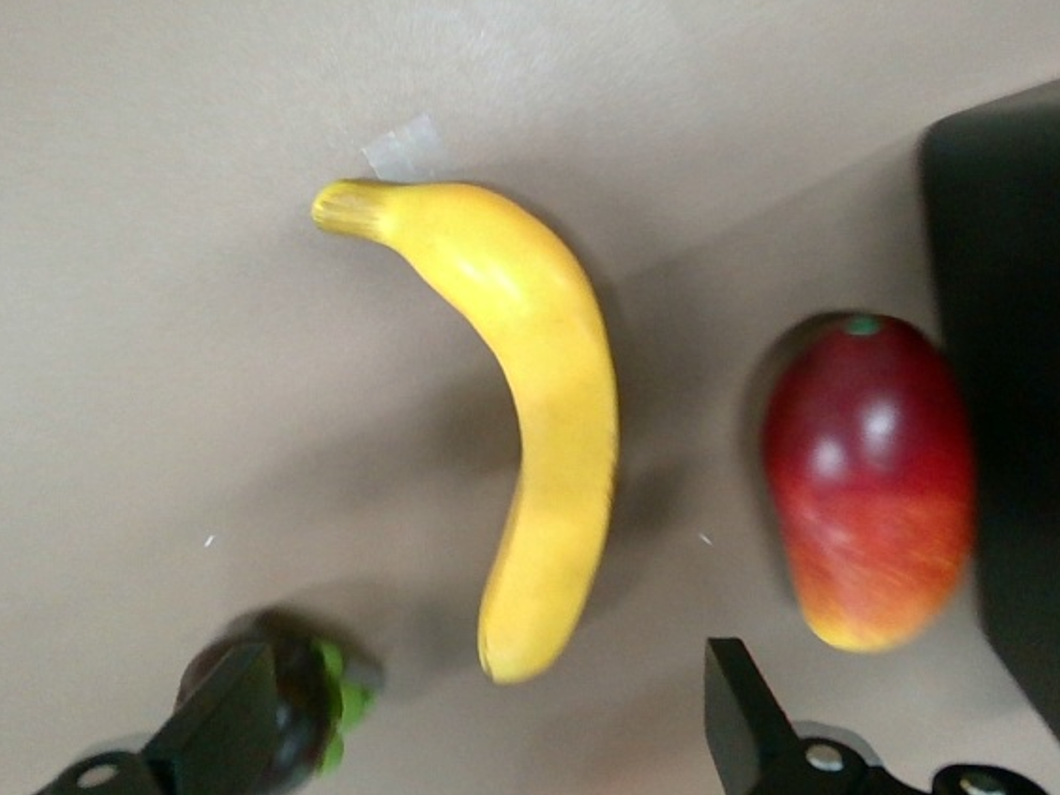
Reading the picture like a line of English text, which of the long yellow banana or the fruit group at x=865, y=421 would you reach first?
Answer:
the long yellow banana
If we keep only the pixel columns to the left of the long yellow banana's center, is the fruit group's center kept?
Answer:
no
